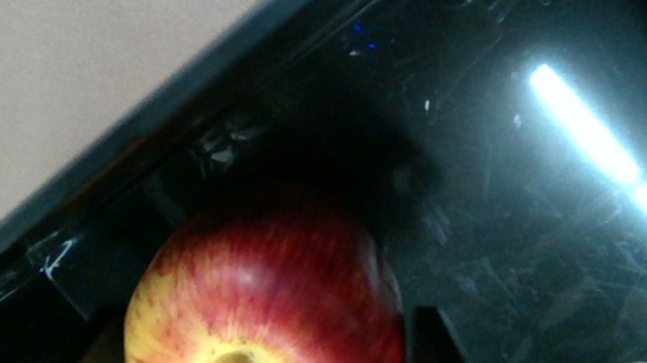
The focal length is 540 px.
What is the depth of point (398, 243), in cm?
17.9
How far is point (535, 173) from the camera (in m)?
0.166
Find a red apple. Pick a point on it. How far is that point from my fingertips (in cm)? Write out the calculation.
Where the fingertips would meet: pixel (270, 343), depth ≈ 16.4 cm
Red apple: pixel (265, 342), depth ≈ 11.7 cm
Forward = object depth - fingertip depth = 11.7 - 16.4 = -4.7 cm
Right of the fingertips ≈ 0.2 cm
Down from the fingertips ≈ -1.8 cm
Total distance = √(forward² + right² + down²) = √((-4.7)² + 0.2² + (-1.8)²) = 5.0 cm
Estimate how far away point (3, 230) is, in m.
0.201
